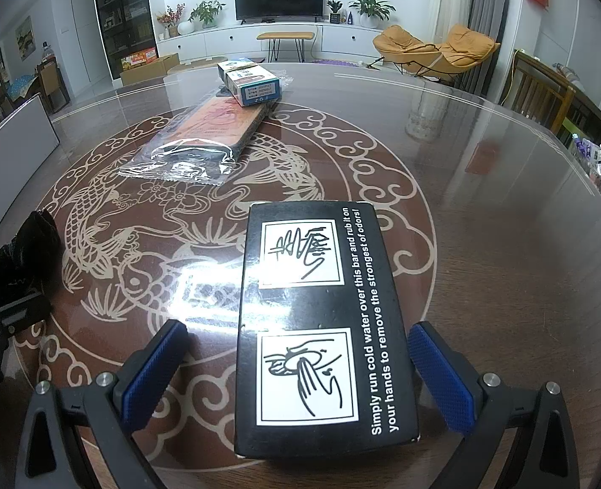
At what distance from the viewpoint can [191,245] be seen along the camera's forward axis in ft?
0.465

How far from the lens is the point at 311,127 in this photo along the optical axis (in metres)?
0.223

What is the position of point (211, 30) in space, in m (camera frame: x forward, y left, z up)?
(1.889, 0.894, 2.198)

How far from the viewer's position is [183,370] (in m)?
0.100

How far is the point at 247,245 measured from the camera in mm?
102

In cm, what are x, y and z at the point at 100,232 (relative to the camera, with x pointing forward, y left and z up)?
(14.7, 14.4, 0.9)

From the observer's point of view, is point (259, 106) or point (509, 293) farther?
point (259, 106)

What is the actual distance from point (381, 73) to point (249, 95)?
0.279 meters

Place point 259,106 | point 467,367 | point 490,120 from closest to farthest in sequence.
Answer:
point 467,367 → point 259,106 → point 490,120

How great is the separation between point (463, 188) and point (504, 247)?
0.195 ft

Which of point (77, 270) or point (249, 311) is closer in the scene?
point (249, 311)

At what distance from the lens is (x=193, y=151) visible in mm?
182

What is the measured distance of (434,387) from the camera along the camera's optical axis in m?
0.073

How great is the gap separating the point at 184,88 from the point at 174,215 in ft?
0.929

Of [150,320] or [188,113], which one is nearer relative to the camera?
[150,320]

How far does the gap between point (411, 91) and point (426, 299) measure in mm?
331

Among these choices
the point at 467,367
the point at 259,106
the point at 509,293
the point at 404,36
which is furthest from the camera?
the point at 404,36

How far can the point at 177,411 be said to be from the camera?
0.088 m

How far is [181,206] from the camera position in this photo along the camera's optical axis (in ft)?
0.527

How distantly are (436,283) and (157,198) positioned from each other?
0.190 m

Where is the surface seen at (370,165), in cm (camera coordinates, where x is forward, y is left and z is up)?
(18.8, -5.4, 6.0)

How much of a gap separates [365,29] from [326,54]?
48.8 centimetres

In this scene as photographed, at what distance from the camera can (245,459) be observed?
78mm
